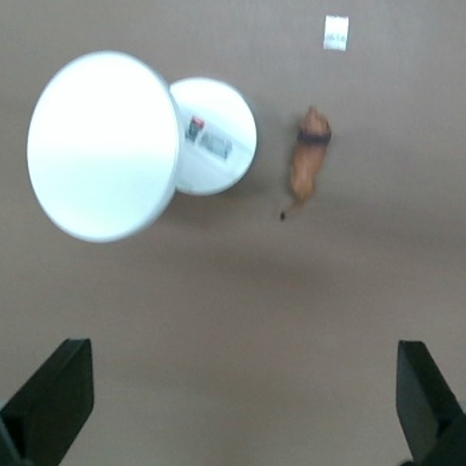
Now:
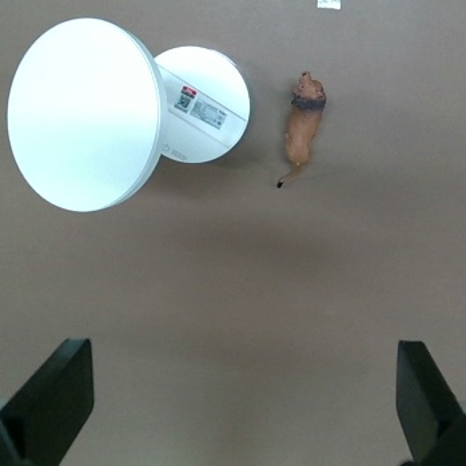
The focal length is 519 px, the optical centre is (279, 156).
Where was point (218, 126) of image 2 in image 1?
[224, 157]
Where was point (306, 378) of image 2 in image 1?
[304, 411]
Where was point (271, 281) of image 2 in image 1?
[272, 311]
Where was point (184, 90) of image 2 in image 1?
[193, 121]
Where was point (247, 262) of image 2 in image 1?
[249, 292]
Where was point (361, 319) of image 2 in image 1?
[360, 353]
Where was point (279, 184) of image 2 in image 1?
[282, 216]
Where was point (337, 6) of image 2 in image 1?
[342, 44]
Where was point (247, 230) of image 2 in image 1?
[250, 260]
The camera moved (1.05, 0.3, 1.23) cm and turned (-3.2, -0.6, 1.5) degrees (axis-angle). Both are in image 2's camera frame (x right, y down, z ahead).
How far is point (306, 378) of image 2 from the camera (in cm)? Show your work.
Match in image 1: (304, 411)
Lens distortion: small
Corrected for the turn = (304, 411) rotated by (3.2, 0.6, -1.5) degrees = (315, 375)
Shift in x = 315 - 306 = 9 px, too small to triangulate
Depth by eye: about 61.4 cm
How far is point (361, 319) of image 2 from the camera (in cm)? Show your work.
Match in image 1: (360, 353)
Lens distortion: small
Corrected for the turn = (360, 353) rotated by (3.2, 0.6, -1.5) degrees = (369, 319)
Shift in x = 369 - 361 = 8 px, too small to triangulate
Depth by eye: about 59.9 cm
